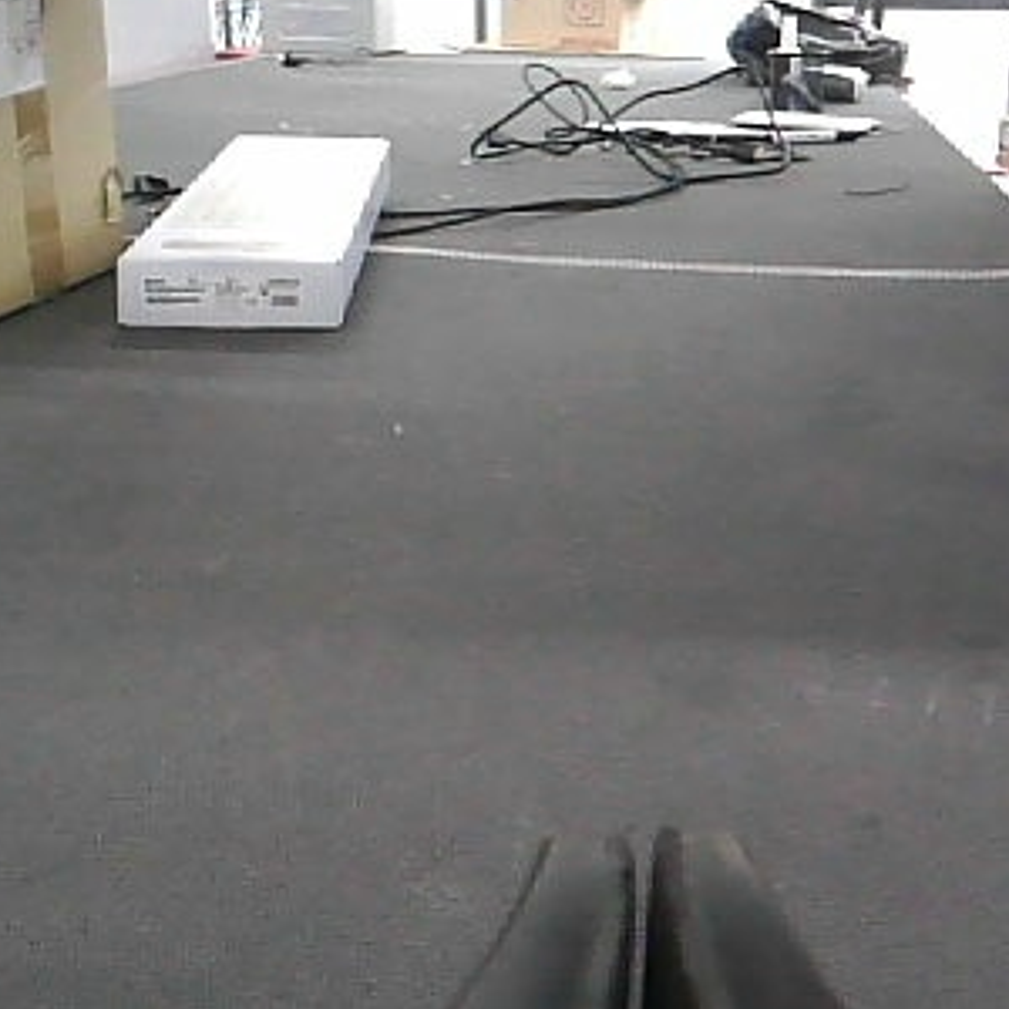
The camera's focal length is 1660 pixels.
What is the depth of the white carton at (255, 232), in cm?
109.9
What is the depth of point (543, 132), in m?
2.078
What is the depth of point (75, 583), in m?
0.653
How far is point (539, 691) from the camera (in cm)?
57.5
